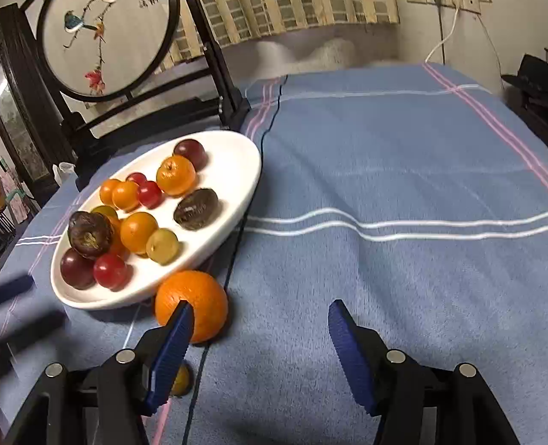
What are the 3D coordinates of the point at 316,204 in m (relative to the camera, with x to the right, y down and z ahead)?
(0.035, -0.014, 0.211)

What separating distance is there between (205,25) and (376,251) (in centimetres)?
36.3

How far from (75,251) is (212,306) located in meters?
0.161

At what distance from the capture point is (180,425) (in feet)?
0.370

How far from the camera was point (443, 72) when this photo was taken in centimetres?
39.3

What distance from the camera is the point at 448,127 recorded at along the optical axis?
0.850 feet

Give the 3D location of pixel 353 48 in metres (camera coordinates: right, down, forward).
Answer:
(0.309, -0.671, 0.815)

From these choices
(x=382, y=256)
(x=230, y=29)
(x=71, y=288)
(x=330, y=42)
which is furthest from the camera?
(x=330, y=42)

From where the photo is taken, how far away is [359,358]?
77 mm

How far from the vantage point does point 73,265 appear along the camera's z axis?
18.7cm

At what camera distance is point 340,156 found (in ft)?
0.871

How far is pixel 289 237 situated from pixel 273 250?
0.054ft

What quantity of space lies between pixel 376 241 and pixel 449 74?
18.24 inches

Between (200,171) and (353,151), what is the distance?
17.4cm

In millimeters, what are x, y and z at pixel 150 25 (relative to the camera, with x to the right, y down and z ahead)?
(-182, -308, 286)

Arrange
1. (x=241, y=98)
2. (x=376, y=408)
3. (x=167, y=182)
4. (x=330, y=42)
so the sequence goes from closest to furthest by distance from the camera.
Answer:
(x=376, y=408), (x=167, y=182), (x=241, y=98), (x=330, y=42)

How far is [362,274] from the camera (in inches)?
6.15

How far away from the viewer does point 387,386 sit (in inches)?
2.53

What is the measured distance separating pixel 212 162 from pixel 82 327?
22.9 centimetres

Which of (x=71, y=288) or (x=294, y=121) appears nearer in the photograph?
(x=71, y=288)

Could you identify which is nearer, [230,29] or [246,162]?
[246,162]

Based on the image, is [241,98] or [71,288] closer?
[71,288]

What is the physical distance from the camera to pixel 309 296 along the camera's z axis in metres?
0.160
